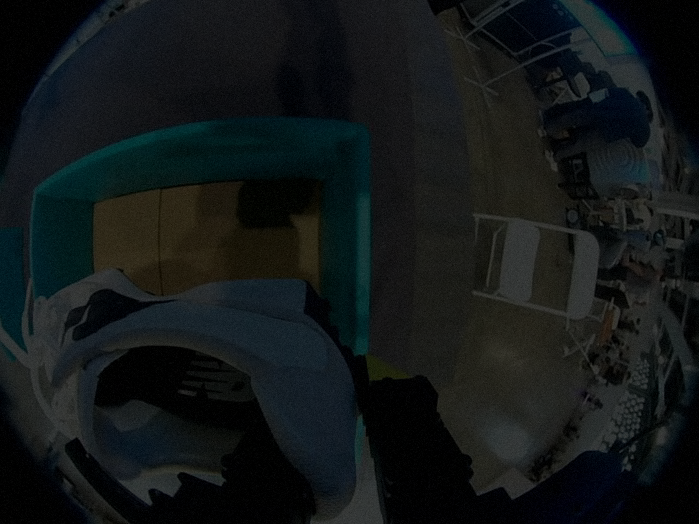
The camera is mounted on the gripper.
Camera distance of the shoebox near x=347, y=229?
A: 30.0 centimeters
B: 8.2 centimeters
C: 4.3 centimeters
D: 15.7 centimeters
D
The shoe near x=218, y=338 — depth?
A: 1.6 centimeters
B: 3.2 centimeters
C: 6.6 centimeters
C
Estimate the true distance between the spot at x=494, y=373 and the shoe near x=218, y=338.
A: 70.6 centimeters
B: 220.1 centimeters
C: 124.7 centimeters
B
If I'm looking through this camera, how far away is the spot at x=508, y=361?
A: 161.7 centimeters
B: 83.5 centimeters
A
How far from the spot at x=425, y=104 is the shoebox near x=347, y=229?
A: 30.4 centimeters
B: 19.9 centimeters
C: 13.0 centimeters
A
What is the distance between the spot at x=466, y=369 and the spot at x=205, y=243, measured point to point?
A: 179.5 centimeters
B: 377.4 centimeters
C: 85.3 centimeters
A
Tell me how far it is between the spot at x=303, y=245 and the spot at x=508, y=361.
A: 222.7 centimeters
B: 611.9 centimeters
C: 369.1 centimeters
A
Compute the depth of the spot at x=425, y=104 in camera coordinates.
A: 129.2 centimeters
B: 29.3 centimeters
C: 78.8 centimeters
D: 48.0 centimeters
B
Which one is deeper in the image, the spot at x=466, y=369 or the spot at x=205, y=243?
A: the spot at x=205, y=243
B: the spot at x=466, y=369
B
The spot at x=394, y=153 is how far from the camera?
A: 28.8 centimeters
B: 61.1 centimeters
A
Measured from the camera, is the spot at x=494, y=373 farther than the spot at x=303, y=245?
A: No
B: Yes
B
